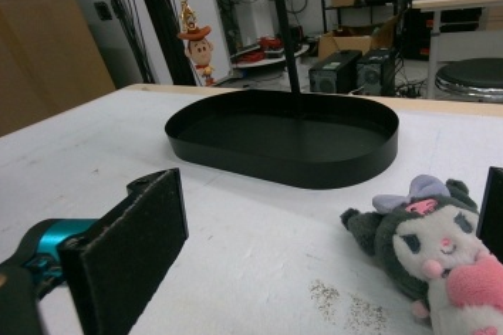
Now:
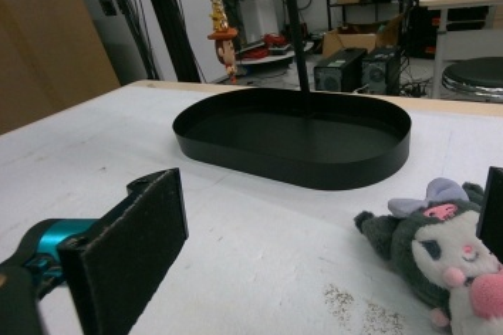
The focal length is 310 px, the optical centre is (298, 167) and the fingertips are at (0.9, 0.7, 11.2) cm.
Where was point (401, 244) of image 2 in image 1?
[383, 239]
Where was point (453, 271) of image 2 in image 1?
[431, 263]
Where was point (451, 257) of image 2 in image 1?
[429, 250]
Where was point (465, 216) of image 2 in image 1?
[443, 210]
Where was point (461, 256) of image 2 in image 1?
[439, 249]
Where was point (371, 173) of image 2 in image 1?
[359, 172]
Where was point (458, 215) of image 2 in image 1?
[437, 209]
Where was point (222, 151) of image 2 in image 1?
[213, 152]
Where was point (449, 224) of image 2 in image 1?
[429, 219]
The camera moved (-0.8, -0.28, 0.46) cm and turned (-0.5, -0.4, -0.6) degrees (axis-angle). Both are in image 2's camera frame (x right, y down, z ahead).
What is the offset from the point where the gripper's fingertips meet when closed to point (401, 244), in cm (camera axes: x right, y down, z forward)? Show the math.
Match in image 1: (383, 239)
Lens distortion: small
Corrected for the turn = (383, 239) rotated by (0.5, 0.4, 0.6) degrees = (384, 237)
Shift in x = 384 - 401 = -17 px
Pixels from centre = 384 - 298 = 86 px
Depth = (focal length * move right - pixels from centre * move ahead) / shift = (310 * (-0.8) - 86 * 0.46) / (-17) = (-248 - 39.56) / (-17) = -287.56 / (-17) = 16.9 cm
Right of the camera = (x - centre x) * depth / focal length = (401 - 298) * 16.9 / 310 = 5.6 cm
Down from the camera = (y - centre y) * depth / focal length = (244 - 167) * 16.9 / 310 = 4.2 cm
From the fingertips = (right, down, depth) - fingertips = (5.6, 4.2, 16.9) - (0.9, 0.7, 11.2) = (4.7, 3.5, 5.7) cm
Between the fingers? no
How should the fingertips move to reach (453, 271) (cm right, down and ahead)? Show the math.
Match in image 1: (431, 263)
Lens distortion: small
Corrected for the turn = (431, 263) rotated by (0.5, 0.4, 0.6) degrees = (432, 262)
Shift in x = 432 - 453 = -21 px
Pixels from centre = 432 - 298 = 134 px
Depth = (focal length * move right - pixels from centre * move ahead) / shift = (310 * (-0.8) - 134 * 0.46) / (-21) = (-248 - 61.64) / (-21) = -309.64 / (-21) = 14.7 cm
Right of the camera = (x - centre x) * depth / focal length = (453 - 298) * 14.7 / 310 = 7.3 cm
Down from the camera = (y - centre y) * depth / focal length = (271 - 167) * 14.7 / 310 = 4.9 cm
From the fingertips = (right, down, depth) - fingertips = (7.3, 4.9, 14.7) - (0.9, 0.7, 11.2) = (6.4, 4.2, 3.5) cm
Between the fingers? no
